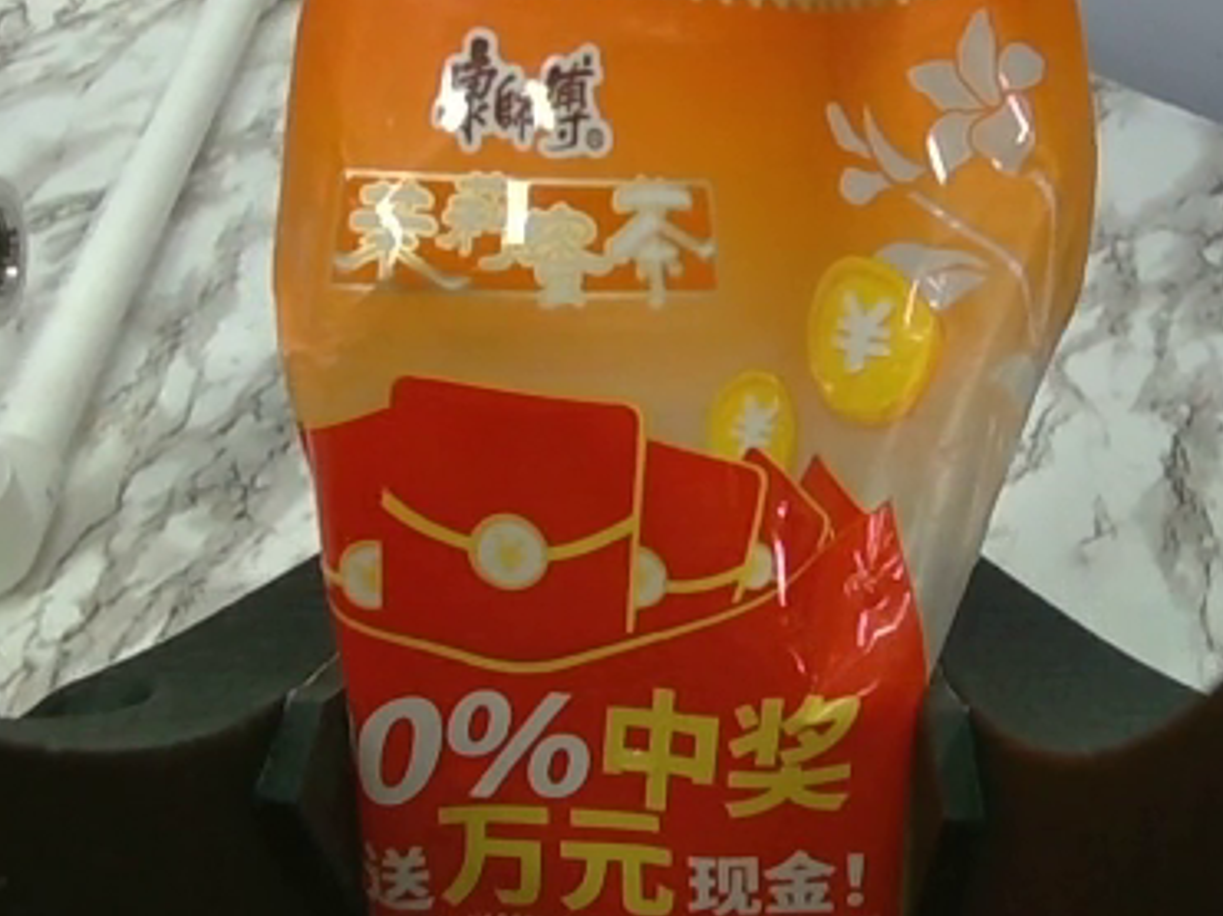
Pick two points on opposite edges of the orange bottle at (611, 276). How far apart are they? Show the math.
Actual size ~ 5.3 cm
Opposite edges: (275, 276), (1082, 276)
Apparent size = 1082 - 275 = 807 px
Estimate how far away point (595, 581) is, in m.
0.07
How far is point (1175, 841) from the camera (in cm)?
4.3
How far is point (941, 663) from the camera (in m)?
0.08
